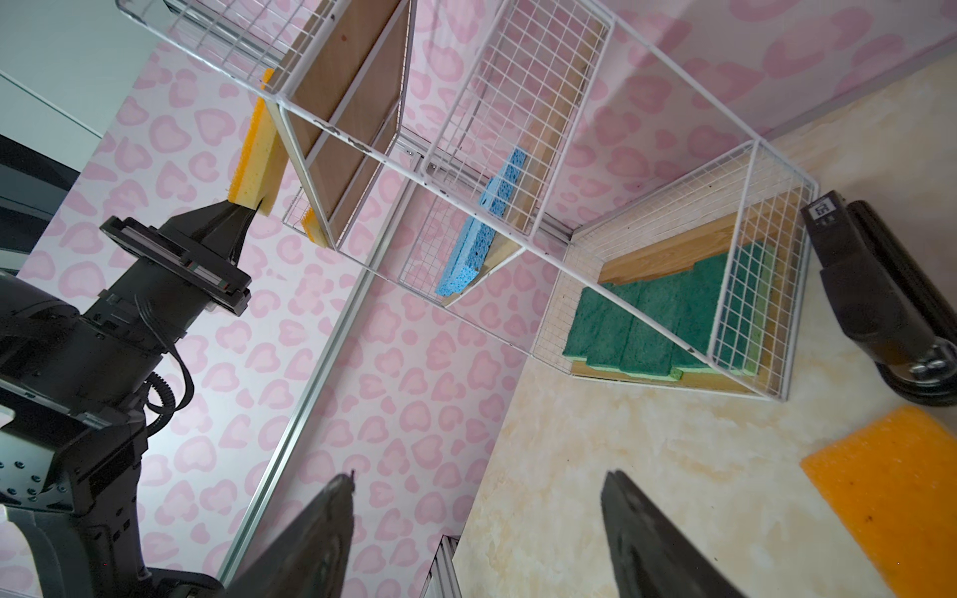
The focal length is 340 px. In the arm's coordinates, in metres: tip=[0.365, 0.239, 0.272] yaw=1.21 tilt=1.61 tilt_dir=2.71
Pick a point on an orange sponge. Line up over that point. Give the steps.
Orange sponge: at (869, 470)
Going straight down, the gripper lands: below the picture
Gap right in the picture ≈ 0.040 m
Gap up in the picture ≈ 0.077 m
Picture right, in the arm's axes = (cos(yaw), sin(yaw)) = (cos(1.21), sin(1.21)) = (0.353, 0.936)
Picture up, in the arm's axes = (-sin(yaw), cos(yaw)) = (-0.936, 0.353)
Move = gap right × picture right + gap up × picture up = 0.040 × (0.353, 0.936) + 0.077 × (-0.936, 0.353) = (-0.058, 0.065) m
Goal = tip + move = (0.365, 0.239) + (-0.058, 0.065) = (0.307, 0.304) m
Length of the move = √((-0.058)² + 0.065²) = 0.087 m
Already lined up (within 0.02 m)? 0.087 ≥ 0.02, so no
